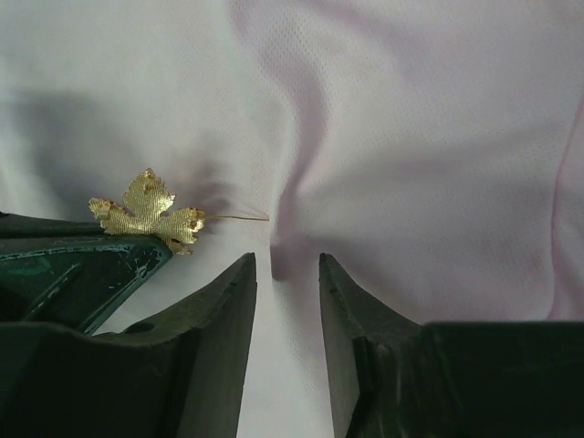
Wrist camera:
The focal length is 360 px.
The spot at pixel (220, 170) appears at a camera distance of 0.162m.
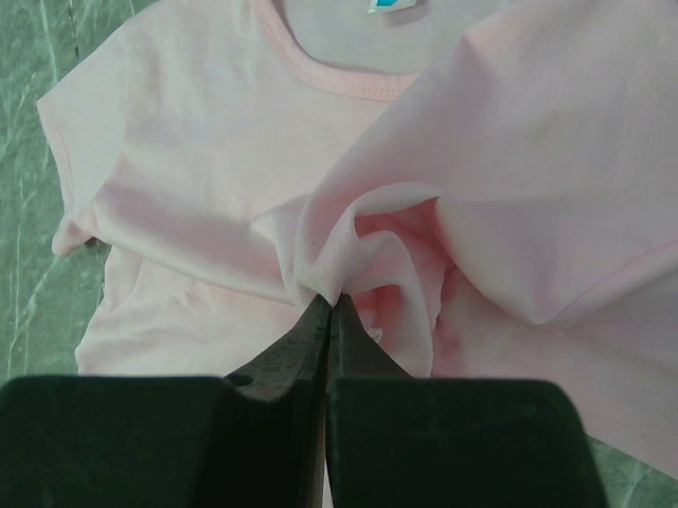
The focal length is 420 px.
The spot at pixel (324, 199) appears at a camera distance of 0.157m.
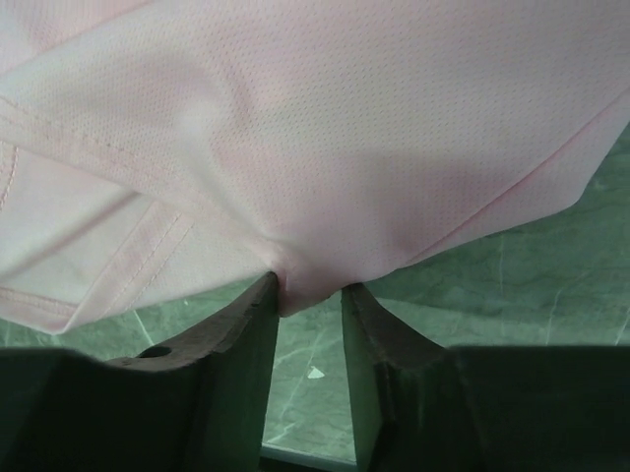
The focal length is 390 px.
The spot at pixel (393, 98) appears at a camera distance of 0.102m.
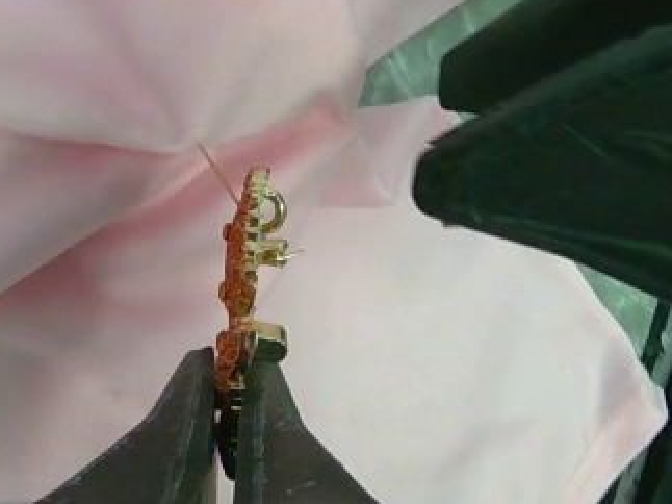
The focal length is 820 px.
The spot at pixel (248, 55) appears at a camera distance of 0.166m.
